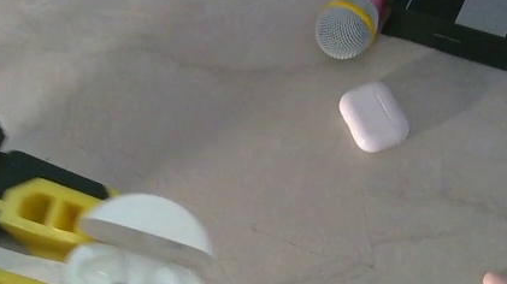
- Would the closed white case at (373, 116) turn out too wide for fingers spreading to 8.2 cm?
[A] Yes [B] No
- B
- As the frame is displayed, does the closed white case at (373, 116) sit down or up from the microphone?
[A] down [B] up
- A
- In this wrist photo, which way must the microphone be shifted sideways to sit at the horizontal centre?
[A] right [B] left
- B
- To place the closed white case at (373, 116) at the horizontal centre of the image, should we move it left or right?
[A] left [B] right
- A
